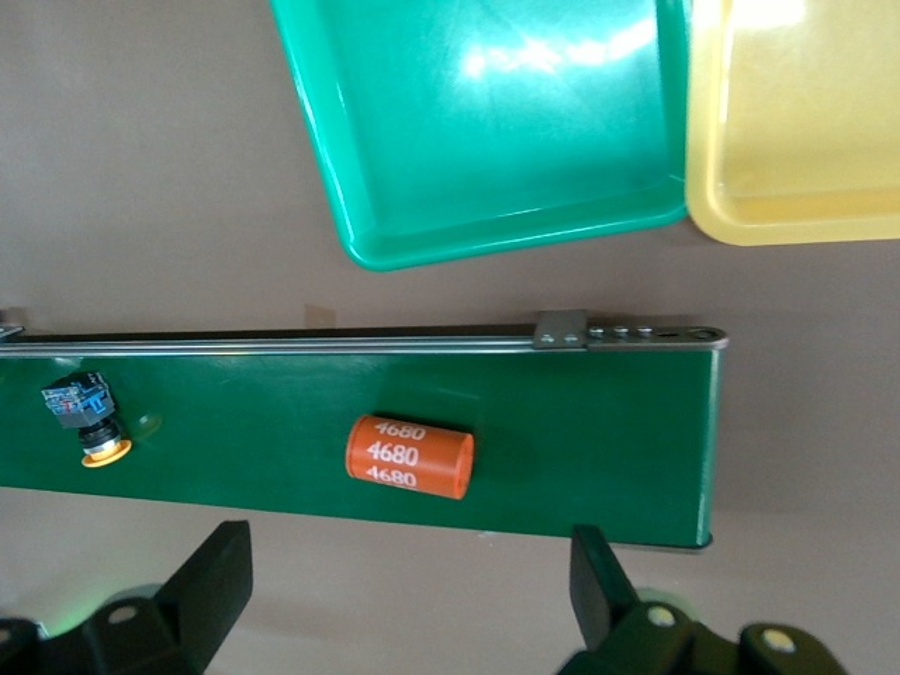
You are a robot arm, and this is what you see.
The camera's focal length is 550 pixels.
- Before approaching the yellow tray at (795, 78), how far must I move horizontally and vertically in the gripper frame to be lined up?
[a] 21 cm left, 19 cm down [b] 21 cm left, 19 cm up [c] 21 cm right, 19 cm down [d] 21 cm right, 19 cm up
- [d]
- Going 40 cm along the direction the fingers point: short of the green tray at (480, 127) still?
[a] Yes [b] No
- [b]
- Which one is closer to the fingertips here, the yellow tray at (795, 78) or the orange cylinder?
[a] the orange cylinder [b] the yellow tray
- [a]
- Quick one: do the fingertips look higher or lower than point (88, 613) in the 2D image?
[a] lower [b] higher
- [b]
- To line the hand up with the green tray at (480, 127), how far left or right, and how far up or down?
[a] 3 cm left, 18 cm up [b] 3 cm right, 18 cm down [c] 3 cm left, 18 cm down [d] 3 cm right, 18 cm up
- [d]
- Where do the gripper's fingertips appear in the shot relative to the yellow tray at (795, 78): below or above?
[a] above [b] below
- [b]
